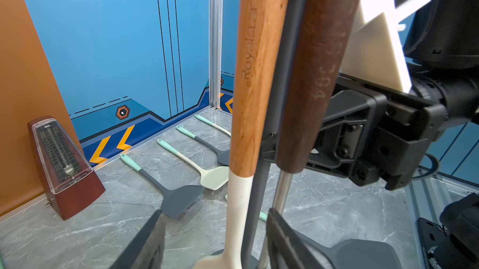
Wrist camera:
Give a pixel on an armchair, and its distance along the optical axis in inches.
I'd need a view that shows the armchair, and this one doesn't.

